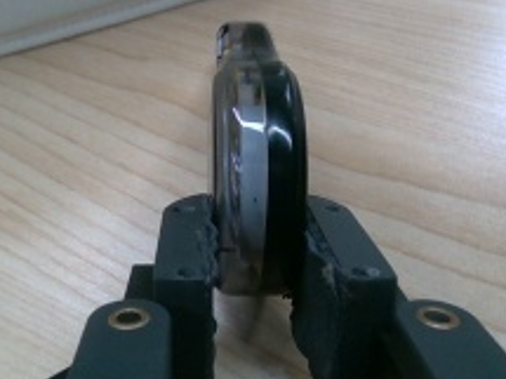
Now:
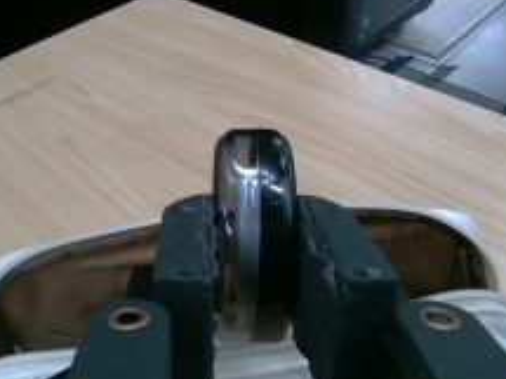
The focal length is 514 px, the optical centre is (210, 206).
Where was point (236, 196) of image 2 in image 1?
moved
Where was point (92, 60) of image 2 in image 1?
out of view
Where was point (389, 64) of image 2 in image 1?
out of view
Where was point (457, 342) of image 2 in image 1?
on the gripper
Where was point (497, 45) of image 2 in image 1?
out of view
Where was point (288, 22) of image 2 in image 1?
out of view
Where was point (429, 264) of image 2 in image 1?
out of view
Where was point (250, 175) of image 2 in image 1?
moved
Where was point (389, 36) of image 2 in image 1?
out of view
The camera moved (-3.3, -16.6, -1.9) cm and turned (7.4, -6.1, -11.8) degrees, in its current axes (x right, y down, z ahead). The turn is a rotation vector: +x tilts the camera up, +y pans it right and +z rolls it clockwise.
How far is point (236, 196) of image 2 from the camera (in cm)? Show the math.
Match in image 1: it moved, so can't triangulate
Depth ≈ 9.4 cm
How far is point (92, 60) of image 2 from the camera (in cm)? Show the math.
Match in image 1: out of view, so can't triangulate
Depth ≈ 49.7 cm
